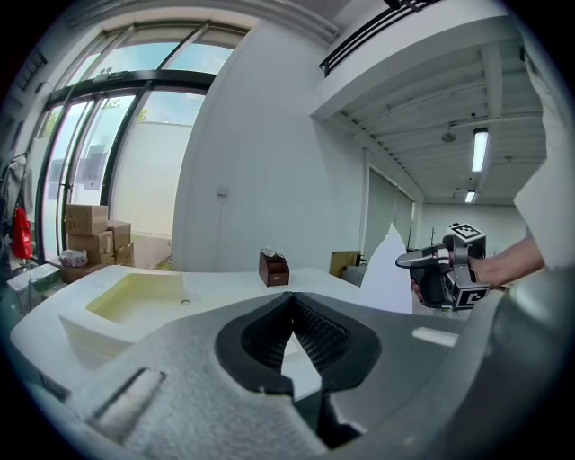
Estimate how far from the lens the sheet at 387,274 is.
=> approximately 245 millimetres
The spot at 167,282: less than 100 millimetres from camera? True or false?
=> false
Where along the depth axis is the spot at 277,216, counting from the camera?
=> approximately 1305 millimetres
In this picture, how far from the camera is the spot at 283,208?
=> approximately 1330 millimetres
Would you say the spot at 304,137 sits under 3000 millimetres away from the camera? True or false?
=> true
quick q: the spot at 220,214 farther from cam than the spot at 409,278? True or false?
=> true
Need depth of the spot at 246,141 from the camera.
=> approximately 1107 millimetres
Please compute the straight-line distance between the sheet at 387,274 and the spot at 283,208.
=> approximately 1152 millimetres
